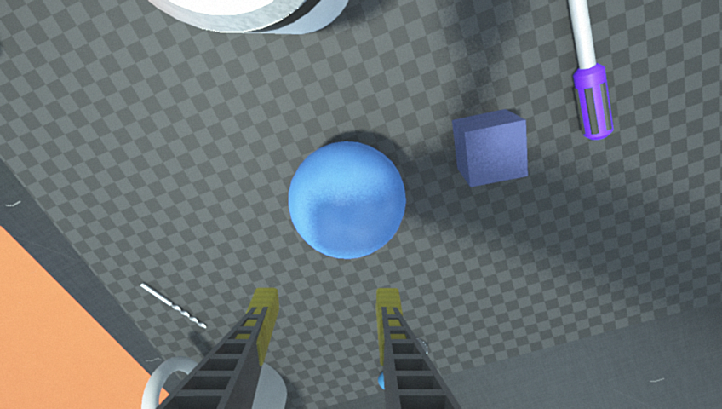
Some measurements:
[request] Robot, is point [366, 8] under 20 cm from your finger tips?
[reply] yes
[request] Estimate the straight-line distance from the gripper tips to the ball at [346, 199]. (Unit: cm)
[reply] It's 6 cm.
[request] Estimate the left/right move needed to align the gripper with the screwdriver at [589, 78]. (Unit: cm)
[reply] Maybe 14 cm to the right.
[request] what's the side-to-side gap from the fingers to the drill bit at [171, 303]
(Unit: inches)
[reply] 5 in to the left.
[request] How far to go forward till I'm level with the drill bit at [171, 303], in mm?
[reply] About 126 mm.
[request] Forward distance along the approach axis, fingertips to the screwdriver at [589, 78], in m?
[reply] The screwdriver at [589, 78] is 0.11 m ahead.
